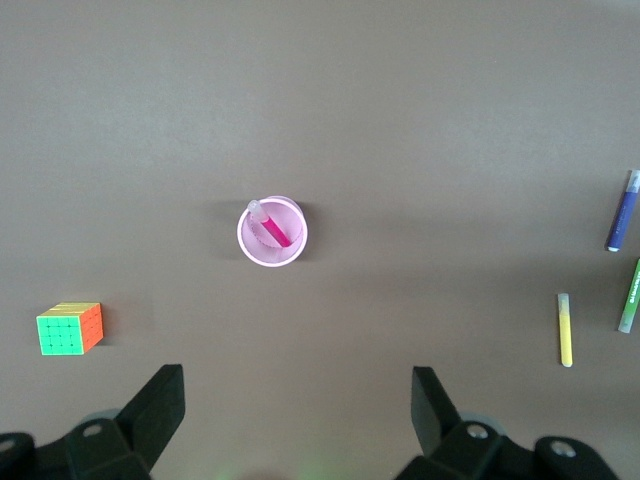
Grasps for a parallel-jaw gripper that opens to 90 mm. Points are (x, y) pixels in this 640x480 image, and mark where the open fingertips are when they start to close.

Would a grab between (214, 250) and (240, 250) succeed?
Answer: No

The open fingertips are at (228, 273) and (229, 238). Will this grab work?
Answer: No

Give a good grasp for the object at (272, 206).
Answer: [[260, 235], [263, 187]]

